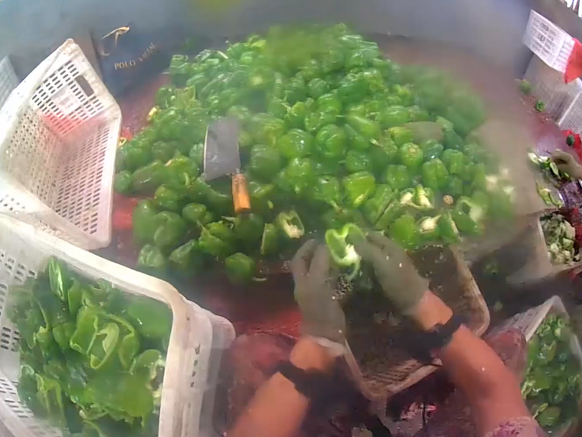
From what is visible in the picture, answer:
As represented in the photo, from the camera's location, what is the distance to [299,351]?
0.292m

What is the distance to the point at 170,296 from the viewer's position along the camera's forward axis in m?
0.242

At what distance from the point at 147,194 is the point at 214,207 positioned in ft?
0.693

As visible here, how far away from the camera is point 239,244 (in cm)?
53.4

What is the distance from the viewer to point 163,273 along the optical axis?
49.6cm

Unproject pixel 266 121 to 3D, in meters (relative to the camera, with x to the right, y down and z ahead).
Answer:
(-0.058, -0.230, 0.606)

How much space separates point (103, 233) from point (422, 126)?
890 mm

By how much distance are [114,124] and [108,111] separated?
5.2cm

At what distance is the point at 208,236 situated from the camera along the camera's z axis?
51.0 cm

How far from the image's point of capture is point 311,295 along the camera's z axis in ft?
1.070

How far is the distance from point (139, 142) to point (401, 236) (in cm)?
67.2

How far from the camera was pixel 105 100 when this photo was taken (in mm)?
652

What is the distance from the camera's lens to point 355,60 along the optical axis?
0.728 m

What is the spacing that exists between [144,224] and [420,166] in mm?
659

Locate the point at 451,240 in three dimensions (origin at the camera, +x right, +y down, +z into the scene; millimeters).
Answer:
(373, 60, 543)

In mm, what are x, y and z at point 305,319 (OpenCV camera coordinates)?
(19, 128, 319)

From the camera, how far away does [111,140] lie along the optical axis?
2.201 ft

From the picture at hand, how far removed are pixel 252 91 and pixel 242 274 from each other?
0.542 m
